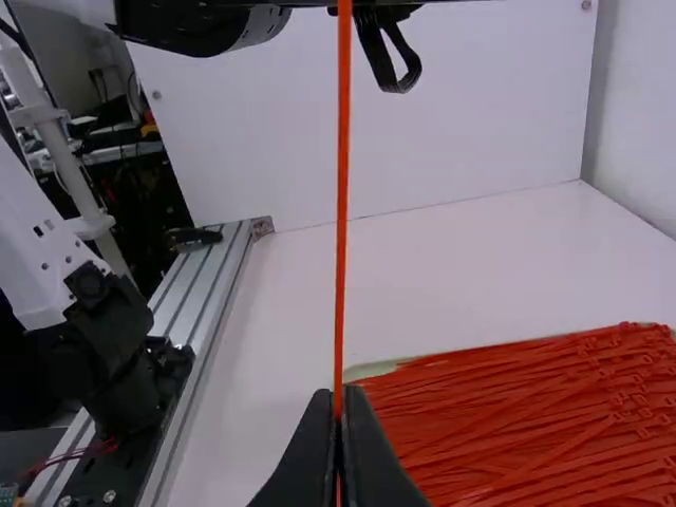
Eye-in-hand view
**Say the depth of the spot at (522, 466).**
I'd say 0.342 metres.

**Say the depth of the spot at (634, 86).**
I'd say 0.654 metres.

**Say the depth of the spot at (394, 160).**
I'd say 0.768 metres.

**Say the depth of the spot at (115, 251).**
I'd say 1.079 metres.

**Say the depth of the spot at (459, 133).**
I'd say 0.749 metres.

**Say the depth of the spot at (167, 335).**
I'd say 0.539 metres.

